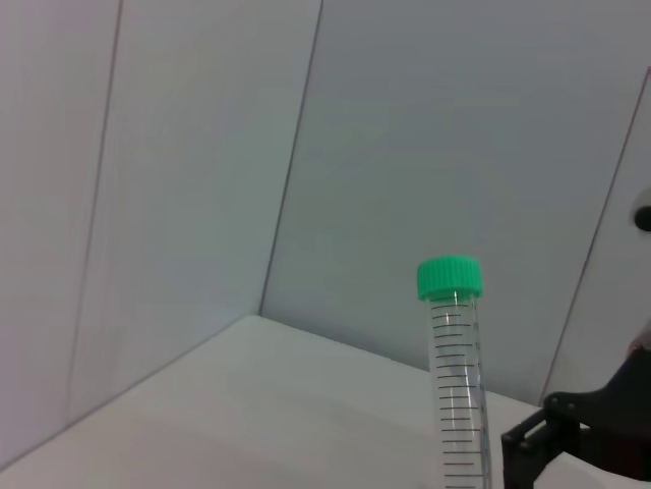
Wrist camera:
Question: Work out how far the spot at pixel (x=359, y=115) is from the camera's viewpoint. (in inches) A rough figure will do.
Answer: Roughly 32 inches from the viewpoint.

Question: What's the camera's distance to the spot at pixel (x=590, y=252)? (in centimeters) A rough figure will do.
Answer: 75 centimeters.

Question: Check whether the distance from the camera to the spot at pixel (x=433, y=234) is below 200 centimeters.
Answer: yes

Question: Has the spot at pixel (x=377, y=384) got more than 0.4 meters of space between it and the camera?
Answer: yes

